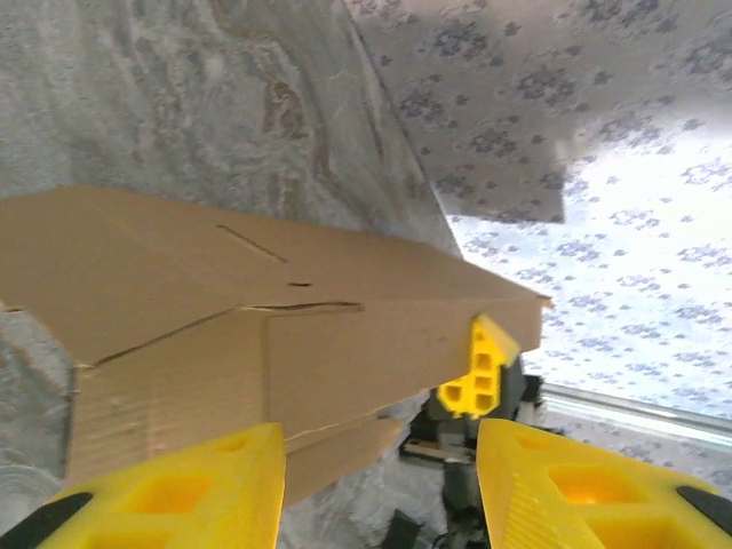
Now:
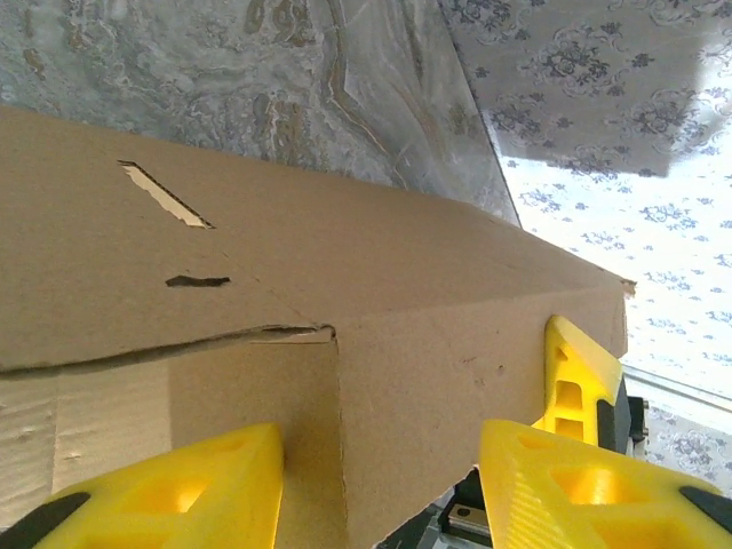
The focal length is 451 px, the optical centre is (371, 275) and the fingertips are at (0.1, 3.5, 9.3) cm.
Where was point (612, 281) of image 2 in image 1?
[530, 296]
